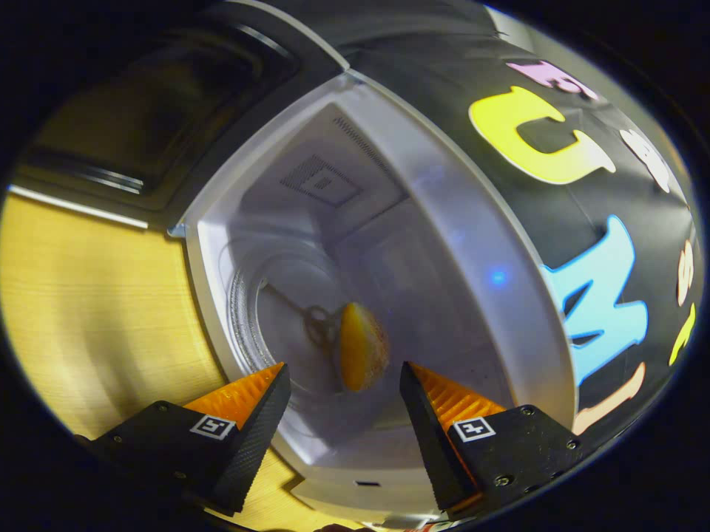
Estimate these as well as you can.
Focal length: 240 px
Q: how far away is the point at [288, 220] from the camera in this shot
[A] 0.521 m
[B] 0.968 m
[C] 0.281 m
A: C
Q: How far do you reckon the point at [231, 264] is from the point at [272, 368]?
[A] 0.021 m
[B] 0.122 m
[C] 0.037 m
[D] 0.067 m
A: B
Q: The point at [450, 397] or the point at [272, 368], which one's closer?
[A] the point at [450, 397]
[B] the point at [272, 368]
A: A
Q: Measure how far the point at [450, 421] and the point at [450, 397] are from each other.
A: 0.024 m
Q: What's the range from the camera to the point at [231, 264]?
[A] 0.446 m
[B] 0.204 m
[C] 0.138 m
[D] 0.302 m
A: B
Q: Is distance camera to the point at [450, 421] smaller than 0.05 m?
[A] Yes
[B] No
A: B
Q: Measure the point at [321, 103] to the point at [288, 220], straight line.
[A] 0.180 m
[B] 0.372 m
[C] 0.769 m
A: A
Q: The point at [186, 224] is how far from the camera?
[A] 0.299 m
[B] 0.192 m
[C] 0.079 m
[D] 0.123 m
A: B
